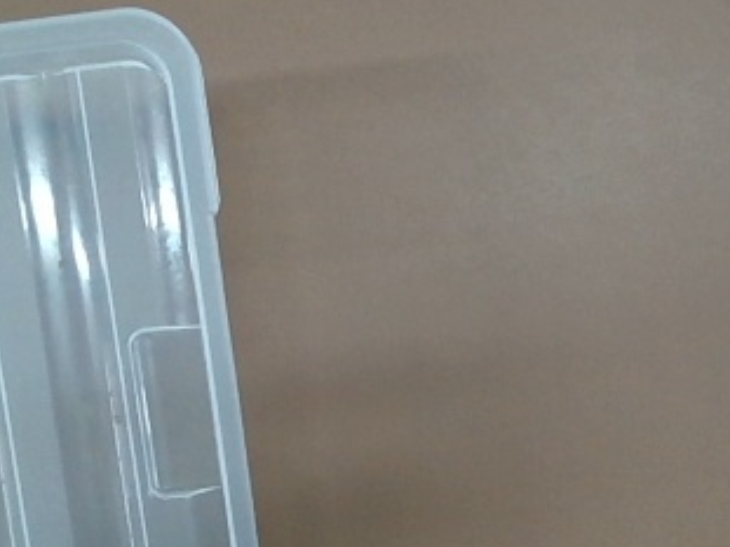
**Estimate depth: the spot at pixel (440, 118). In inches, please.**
24.0 inches

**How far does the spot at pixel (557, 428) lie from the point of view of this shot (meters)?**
0.608 meters

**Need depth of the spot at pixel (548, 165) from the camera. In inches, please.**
23.8 inches

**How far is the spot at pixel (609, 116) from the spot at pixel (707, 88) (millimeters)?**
67 millimeters

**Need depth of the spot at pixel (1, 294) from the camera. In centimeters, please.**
49.7 centimeters

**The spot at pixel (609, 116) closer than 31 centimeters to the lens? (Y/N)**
N

